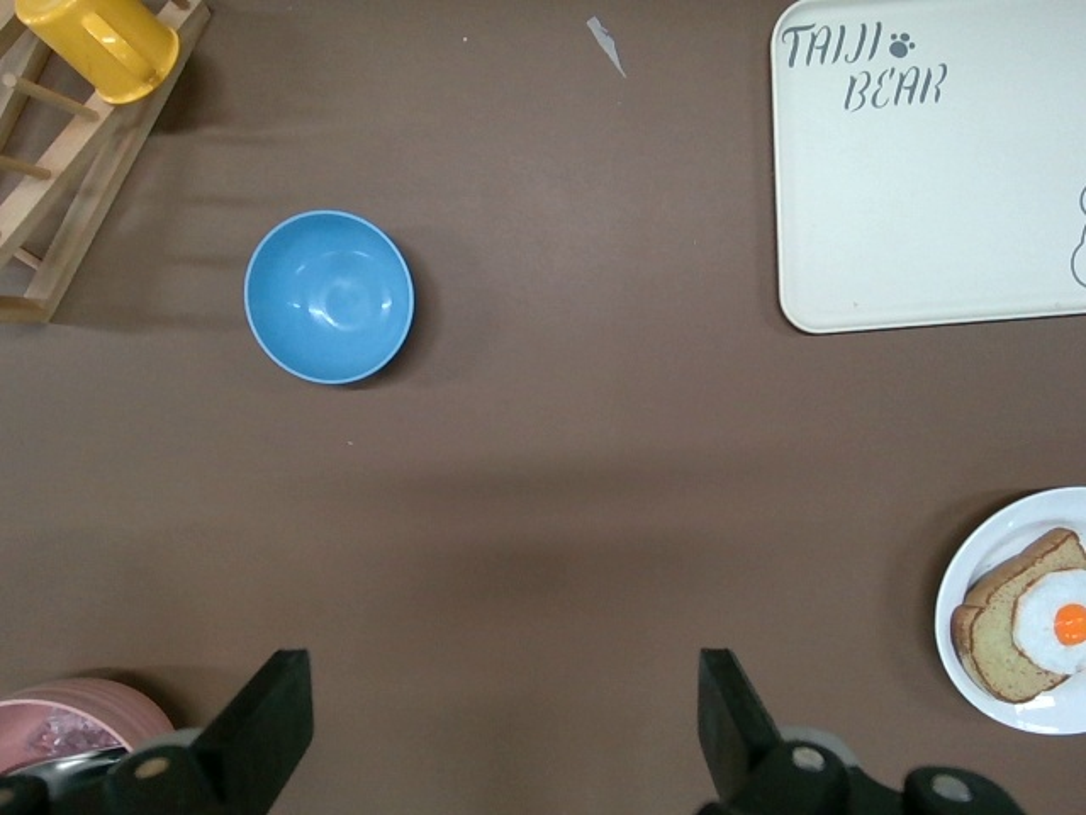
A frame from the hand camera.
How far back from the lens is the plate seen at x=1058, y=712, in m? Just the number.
0.568
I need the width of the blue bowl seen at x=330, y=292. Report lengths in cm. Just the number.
13.1
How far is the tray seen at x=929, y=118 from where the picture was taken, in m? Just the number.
0.535
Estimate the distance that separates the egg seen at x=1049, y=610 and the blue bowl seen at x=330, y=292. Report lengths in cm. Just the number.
66.4
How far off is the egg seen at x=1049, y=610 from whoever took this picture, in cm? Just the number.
54.9
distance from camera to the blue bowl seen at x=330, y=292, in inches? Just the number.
21.9
